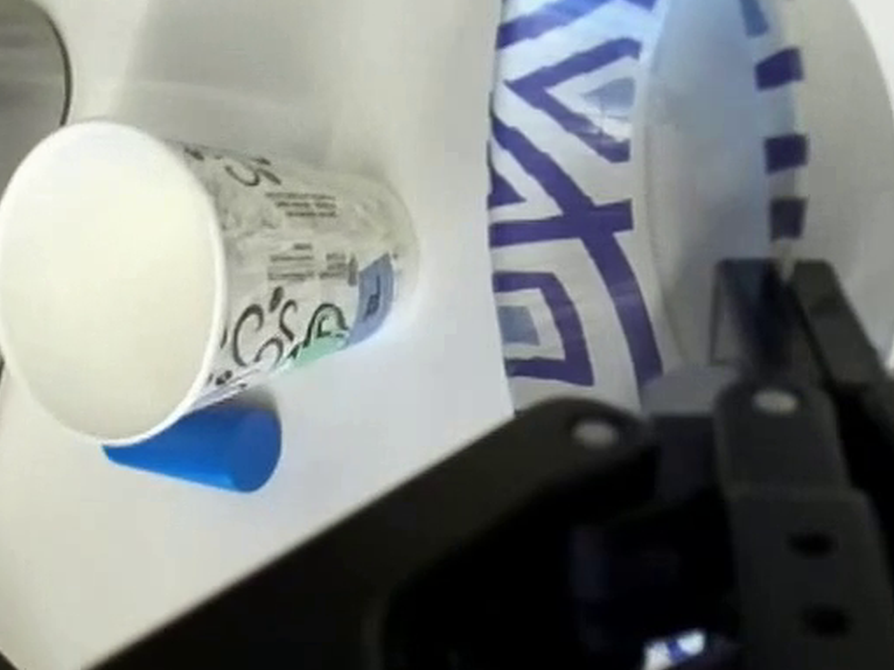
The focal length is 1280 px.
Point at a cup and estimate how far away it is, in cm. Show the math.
Position in the image: (119, 280)
Opposite edges: (161, 430), (225, 150)
Span in the image = sqrt((225 - 161)^2 + (430 - 150)^2) = 287 px
True span: about 7.8 cm
Depth = focal length * true span / span in the image = 1280 * 7.8 / 287 = 34.8 cm
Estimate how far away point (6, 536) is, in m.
0.52
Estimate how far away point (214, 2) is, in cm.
47.1
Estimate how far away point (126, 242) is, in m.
0.37
